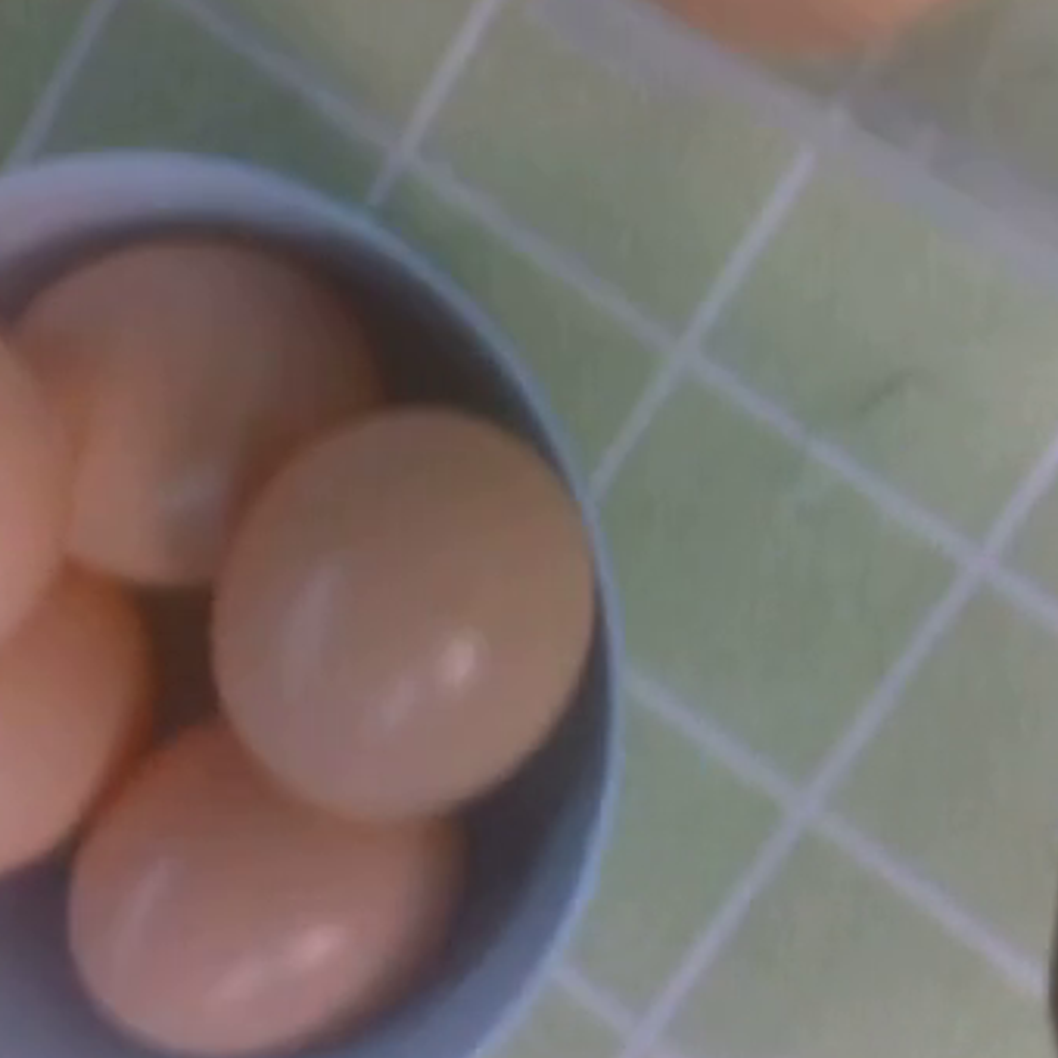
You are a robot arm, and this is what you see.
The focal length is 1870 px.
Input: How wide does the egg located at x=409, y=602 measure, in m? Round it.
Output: 0.04 meters
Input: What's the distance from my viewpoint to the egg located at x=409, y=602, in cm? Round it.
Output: 20 centimeters
